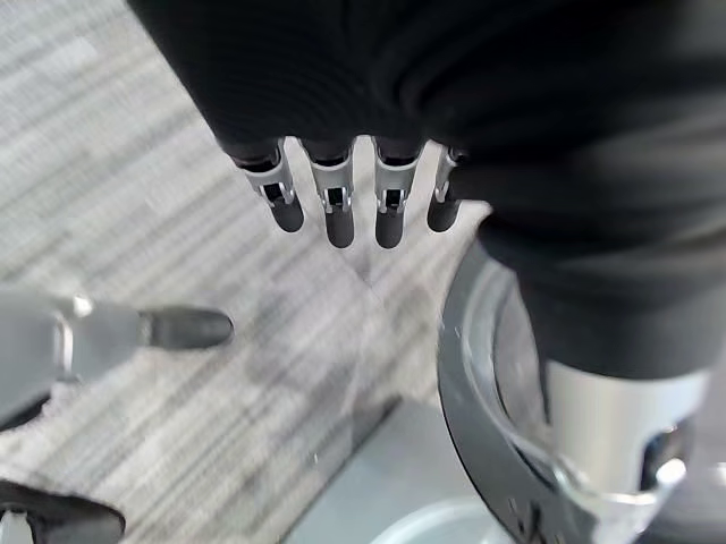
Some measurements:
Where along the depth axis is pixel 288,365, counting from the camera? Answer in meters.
Its depth is about 0.586 m.
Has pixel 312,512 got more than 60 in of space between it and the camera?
no
